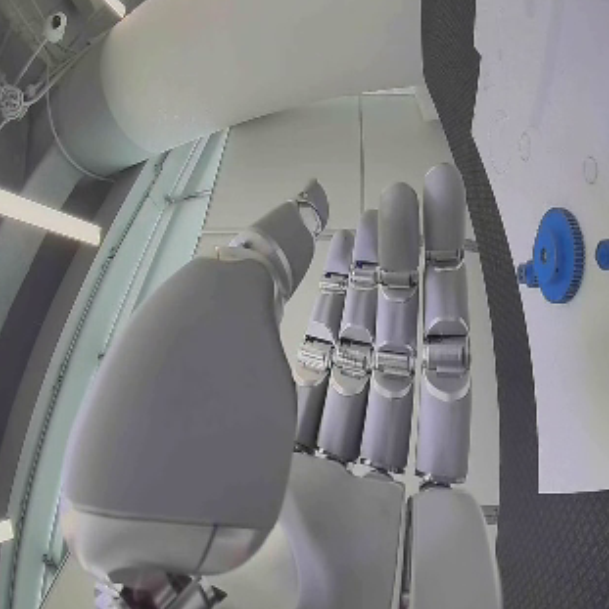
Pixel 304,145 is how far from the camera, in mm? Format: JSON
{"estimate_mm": 1456}
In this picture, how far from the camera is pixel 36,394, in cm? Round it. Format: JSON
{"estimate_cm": 105}
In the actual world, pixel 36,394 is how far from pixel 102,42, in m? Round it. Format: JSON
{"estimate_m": 1.80}
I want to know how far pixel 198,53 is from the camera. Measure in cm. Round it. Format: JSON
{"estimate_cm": 95}
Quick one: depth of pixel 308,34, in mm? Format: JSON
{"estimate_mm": 868}
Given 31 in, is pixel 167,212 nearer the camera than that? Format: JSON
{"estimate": false}
